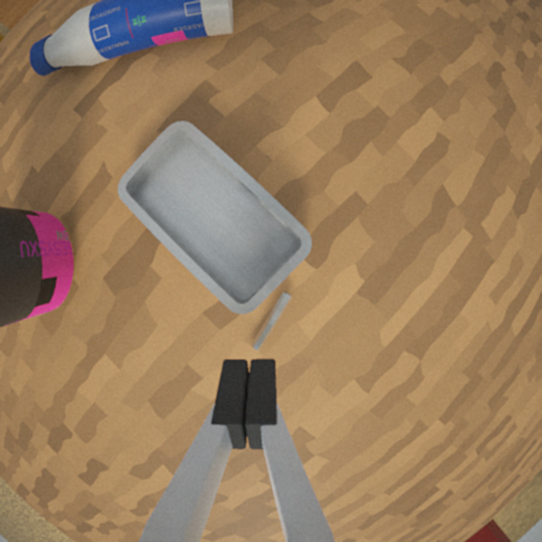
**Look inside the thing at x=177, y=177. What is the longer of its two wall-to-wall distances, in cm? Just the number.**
8.8

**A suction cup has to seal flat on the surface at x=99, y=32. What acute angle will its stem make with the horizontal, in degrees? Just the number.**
39

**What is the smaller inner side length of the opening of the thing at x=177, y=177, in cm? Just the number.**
4.3

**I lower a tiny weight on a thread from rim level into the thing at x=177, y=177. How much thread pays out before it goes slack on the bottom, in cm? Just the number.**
1.2

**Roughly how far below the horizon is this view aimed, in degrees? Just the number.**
85

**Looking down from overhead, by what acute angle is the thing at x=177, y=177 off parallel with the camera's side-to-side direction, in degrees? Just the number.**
44

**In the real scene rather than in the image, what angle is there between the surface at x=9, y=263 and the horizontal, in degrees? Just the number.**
90

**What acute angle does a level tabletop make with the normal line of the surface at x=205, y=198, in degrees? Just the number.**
90

